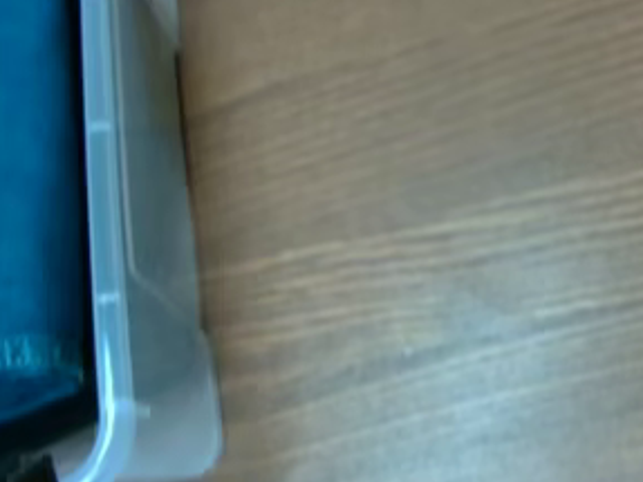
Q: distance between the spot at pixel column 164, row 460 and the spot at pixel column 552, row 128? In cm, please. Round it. 27
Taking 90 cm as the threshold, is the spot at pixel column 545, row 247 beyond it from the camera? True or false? false
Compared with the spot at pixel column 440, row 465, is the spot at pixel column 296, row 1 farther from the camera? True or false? true
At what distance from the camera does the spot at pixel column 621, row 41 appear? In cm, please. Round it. 41
